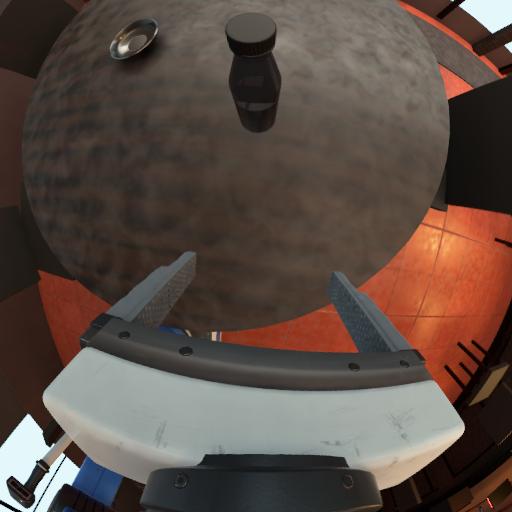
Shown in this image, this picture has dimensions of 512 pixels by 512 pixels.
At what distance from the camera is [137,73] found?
0.259 metres

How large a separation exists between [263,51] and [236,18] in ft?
0.108

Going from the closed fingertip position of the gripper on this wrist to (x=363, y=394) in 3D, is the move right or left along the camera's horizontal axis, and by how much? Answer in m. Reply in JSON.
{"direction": "right", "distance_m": 0.026}

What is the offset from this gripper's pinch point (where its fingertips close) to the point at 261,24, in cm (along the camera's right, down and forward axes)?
(-0.4, -16.8, -11.8)

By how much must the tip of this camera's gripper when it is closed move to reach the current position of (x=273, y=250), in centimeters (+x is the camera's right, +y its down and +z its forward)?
(1.9, -2.5, 12.8)

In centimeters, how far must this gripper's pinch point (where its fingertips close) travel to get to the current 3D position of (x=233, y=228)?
14.0

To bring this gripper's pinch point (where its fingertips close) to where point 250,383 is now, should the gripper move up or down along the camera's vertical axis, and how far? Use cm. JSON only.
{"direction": "down", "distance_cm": 2.1}

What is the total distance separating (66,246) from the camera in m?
0.345

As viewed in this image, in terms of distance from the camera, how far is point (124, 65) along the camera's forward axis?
0.826 feet

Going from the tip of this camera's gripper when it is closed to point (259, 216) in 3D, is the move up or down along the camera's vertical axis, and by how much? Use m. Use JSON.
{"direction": "up", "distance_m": 0.074}

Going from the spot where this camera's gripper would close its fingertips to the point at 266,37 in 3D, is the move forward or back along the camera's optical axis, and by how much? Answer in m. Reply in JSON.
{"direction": "back", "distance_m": 0.114}

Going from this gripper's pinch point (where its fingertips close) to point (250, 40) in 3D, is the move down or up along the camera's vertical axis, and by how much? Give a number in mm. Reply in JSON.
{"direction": "up", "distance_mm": 152}

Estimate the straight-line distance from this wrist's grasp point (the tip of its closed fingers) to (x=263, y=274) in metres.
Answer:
0.139

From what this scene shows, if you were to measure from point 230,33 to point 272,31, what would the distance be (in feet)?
0.089

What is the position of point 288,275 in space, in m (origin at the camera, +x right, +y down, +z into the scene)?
(0.051, 0.030, 0.345)

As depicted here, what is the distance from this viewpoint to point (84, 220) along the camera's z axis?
0.331 metres

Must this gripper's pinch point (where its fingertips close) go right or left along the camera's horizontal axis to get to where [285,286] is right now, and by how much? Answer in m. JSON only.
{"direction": "right", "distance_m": 0.039}

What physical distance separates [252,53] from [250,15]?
0.032m

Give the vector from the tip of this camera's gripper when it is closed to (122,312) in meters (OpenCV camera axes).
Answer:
(-0.073, 0.011, -0.113)

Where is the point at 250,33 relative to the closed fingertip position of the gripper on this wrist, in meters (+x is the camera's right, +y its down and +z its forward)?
(-0.011, -0.159, -0.115)
